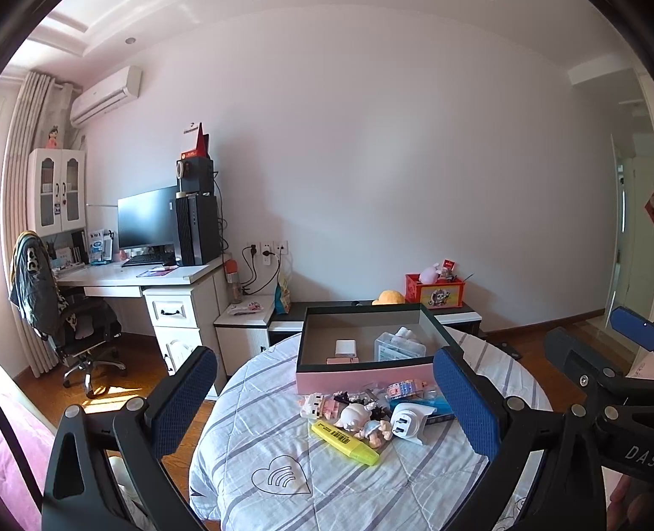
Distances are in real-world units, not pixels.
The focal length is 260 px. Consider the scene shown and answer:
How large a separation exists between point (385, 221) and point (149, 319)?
1910 mm

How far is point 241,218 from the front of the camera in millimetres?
1532

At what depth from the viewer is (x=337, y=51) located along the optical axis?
130.4 cm

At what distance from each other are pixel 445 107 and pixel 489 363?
65.12 inches

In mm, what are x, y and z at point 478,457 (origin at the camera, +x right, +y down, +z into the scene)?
(192, 238, 218)

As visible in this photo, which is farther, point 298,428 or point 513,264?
point 513,264

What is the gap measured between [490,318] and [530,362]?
48.5cm

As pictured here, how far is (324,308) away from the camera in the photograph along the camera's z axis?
60.0 cm

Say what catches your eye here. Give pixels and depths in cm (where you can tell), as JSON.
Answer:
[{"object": "clear case", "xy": [399, 352]}, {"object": "pink box", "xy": [363, 377], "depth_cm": 37.7}, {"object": "striped cloth", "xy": [329, 494], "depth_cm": 20.2}, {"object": "white plug adapter", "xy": [407, 424], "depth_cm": 25.8}, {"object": "red box", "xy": [435, 290], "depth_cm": 141.1}, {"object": "white desk", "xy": [129, 275], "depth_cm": 112.5}]

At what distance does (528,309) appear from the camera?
5.489ft

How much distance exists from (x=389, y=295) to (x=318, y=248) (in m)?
0.510

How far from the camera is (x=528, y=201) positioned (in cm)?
149.7

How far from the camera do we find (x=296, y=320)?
1.380 meters

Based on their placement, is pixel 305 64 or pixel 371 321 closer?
pixel 371 321

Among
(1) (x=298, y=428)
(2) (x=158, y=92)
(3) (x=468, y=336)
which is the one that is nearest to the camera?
(1) (x=298, y=428)

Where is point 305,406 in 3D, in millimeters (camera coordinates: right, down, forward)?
(-30, 199, 332)

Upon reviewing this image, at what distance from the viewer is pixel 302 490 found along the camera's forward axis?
207 mm

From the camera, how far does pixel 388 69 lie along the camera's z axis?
133.4 cm
